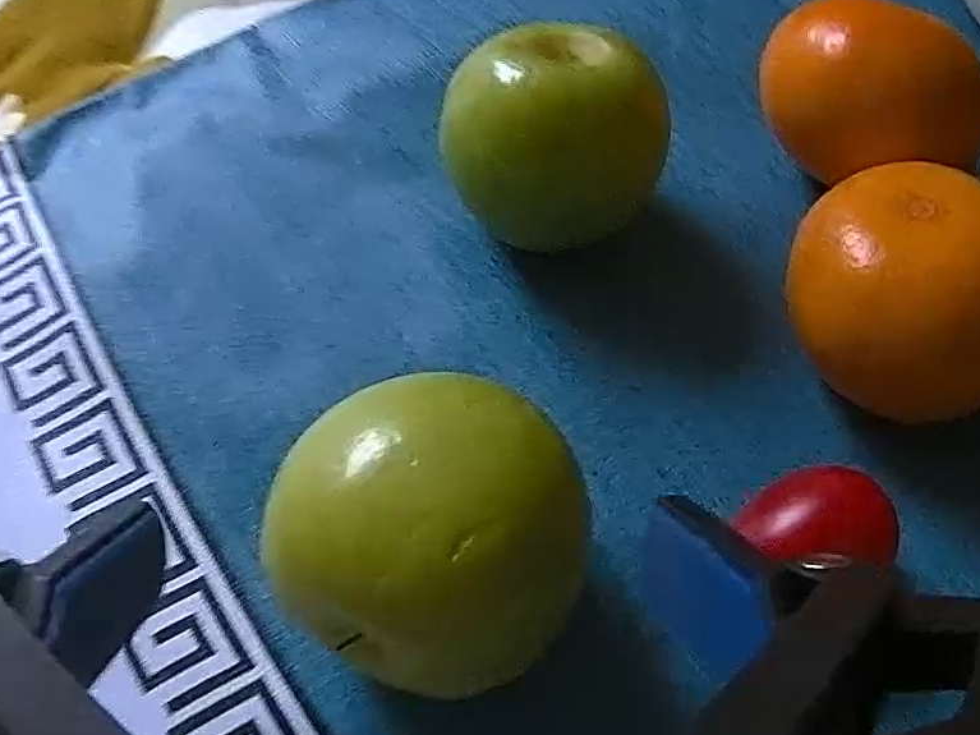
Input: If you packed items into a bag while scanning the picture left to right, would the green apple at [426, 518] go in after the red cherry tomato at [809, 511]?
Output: no
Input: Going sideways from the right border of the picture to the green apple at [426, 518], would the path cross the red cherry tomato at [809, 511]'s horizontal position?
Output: yes
